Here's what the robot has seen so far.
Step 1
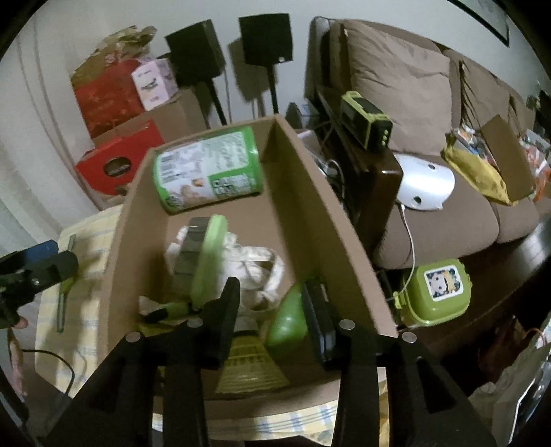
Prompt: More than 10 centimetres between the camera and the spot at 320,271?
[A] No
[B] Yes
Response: B

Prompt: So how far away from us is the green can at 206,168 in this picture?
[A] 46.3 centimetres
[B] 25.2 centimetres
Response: B

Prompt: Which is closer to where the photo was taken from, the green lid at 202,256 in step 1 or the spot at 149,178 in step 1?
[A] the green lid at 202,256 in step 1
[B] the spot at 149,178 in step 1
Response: A

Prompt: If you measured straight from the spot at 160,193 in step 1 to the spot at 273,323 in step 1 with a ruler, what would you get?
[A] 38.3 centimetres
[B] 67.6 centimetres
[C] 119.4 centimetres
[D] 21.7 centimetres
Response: D

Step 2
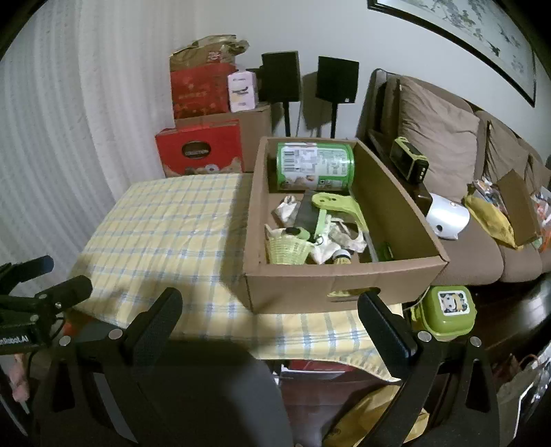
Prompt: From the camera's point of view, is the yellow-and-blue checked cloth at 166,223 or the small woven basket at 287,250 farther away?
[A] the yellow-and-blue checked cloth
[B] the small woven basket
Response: A

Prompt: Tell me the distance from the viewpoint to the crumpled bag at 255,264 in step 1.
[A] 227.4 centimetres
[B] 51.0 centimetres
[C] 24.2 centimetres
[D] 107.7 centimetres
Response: C

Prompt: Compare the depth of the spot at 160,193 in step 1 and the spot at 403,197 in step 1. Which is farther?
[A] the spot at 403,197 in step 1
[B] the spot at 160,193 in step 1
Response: A

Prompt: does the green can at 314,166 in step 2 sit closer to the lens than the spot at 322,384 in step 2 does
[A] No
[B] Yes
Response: B

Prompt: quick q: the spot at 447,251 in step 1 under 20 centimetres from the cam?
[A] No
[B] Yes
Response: A

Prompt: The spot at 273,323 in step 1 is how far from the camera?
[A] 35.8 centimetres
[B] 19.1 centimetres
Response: B

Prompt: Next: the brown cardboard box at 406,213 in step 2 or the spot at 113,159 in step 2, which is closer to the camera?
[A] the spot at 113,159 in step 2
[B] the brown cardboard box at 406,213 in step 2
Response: B

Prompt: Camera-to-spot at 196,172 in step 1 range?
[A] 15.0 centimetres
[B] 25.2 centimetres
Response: B

